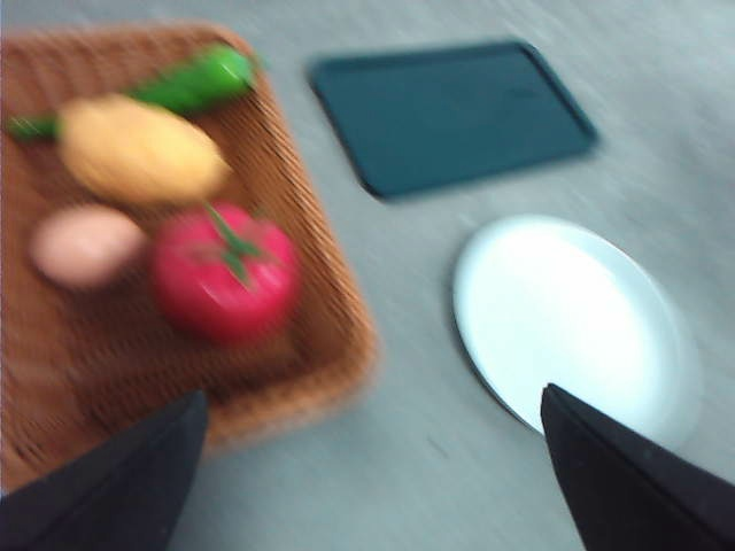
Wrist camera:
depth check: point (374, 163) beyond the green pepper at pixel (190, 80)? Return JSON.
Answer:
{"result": true}
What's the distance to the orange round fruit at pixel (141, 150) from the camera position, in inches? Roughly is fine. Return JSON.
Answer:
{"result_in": 13}
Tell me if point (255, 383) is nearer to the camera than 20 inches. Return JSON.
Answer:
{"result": true}
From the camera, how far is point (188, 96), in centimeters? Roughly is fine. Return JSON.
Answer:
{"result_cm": 37}
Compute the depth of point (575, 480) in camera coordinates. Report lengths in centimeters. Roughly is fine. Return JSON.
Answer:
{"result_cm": 10}
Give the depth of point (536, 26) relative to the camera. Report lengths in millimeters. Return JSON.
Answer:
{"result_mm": 618}
